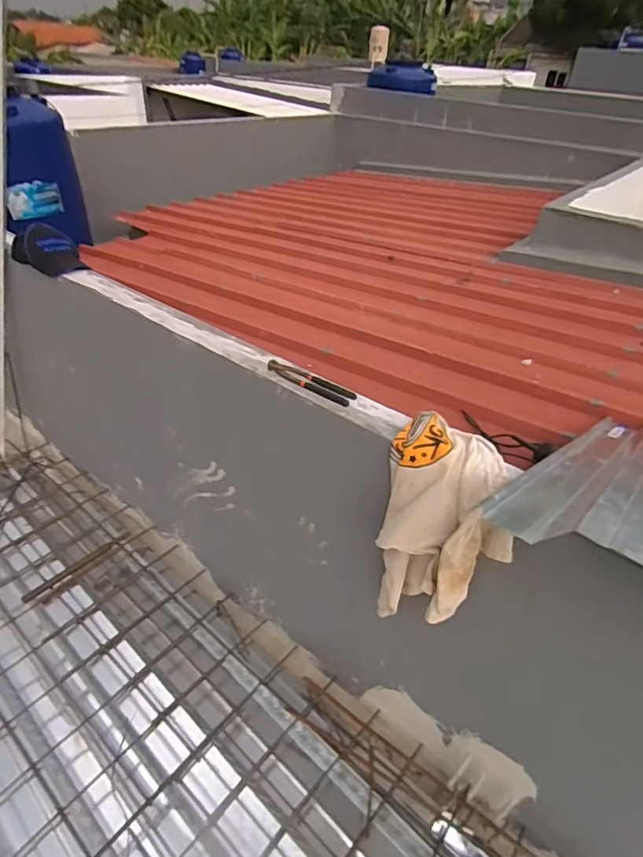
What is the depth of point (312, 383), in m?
1.096
